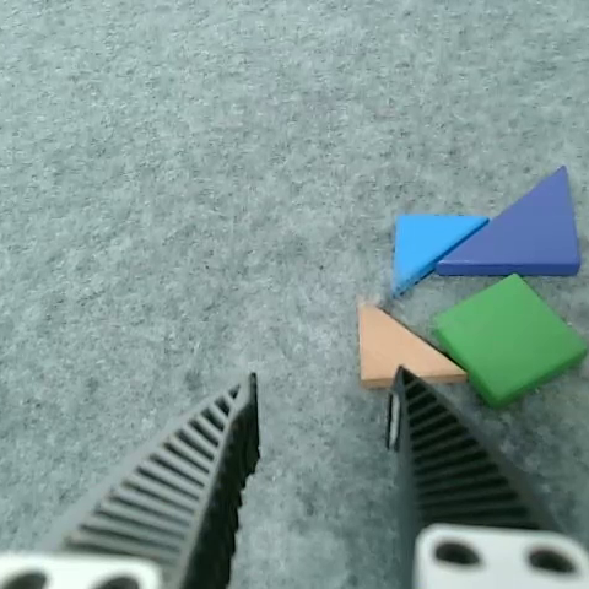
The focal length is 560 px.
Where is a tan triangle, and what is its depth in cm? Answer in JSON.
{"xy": [388, 344], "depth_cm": 17.8}
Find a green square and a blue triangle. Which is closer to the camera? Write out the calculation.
Green square: pixel (501, 334), depth ≈ 17.1 cm
Blue triangle: pixel (530, 239), depth ≈ 19.3 cm
Compare the depths: 17.1 < 19.3
Answer: green square
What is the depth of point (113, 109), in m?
0.25
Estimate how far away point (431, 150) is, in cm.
22.4
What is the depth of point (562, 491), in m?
0.16
